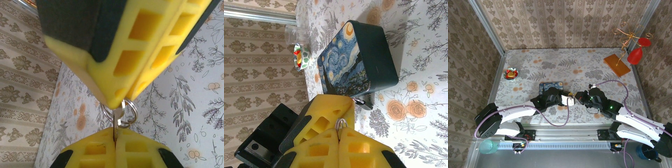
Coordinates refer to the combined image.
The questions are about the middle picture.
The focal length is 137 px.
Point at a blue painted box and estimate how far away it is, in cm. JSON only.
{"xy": [343, 59], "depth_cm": 26.3}
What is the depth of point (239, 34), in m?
0.682
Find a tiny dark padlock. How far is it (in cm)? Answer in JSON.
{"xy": [365, 103], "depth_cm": 29.7}
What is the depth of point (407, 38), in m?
0.227
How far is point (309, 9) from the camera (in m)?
0.574
